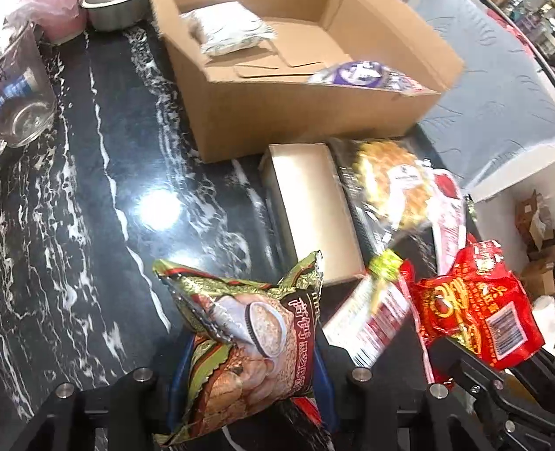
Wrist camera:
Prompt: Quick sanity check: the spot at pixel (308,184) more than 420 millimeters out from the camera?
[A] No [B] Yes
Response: [A] No

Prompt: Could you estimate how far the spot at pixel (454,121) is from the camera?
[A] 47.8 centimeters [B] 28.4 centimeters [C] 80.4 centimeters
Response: [A] 47.8 centimeters

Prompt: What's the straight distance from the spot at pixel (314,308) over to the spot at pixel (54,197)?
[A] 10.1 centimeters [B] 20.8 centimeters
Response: [B] 20.8 centimeters

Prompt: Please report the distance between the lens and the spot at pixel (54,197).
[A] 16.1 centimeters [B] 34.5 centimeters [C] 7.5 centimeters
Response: [A] 16.1 centimeters

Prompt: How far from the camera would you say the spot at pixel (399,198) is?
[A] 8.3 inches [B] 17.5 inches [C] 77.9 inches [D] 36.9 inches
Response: [A] 8.3 inches

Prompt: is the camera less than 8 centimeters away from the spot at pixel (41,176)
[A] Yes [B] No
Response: [B] No

